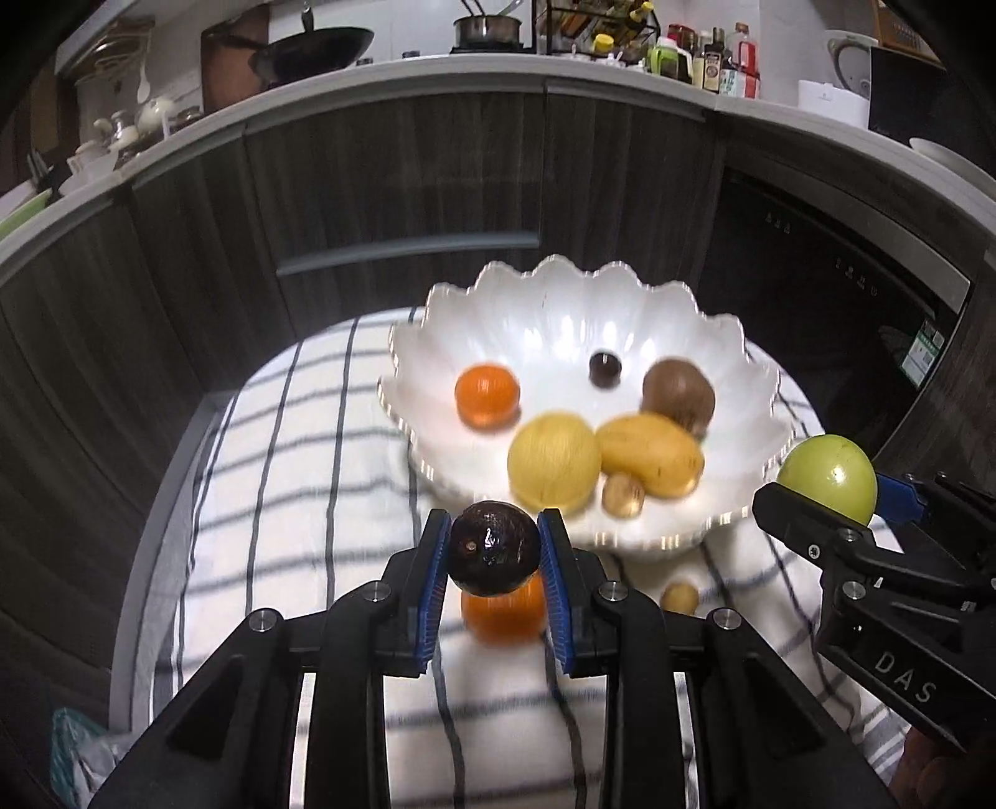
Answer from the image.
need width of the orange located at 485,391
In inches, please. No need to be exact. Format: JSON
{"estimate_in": 2}

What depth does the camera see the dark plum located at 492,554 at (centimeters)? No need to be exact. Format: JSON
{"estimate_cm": 11}

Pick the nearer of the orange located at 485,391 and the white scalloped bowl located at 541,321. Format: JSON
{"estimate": "orange"}

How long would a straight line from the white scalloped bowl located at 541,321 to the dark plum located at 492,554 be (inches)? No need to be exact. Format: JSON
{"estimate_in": 11}

